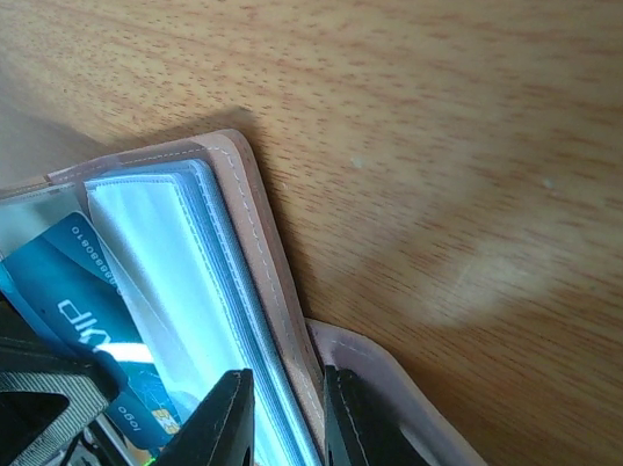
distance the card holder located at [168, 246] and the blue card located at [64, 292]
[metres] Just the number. 0.062
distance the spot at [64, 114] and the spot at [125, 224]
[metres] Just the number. 0.060
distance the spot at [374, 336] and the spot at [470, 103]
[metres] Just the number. 0.046
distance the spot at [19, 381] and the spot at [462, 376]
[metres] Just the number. 0.147
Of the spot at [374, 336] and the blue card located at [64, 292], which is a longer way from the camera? blue card located at [64, 292]
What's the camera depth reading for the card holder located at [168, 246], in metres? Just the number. 0.103
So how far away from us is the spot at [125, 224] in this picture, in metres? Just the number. 0.115
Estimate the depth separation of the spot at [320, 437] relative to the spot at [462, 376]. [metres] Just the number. 0.033
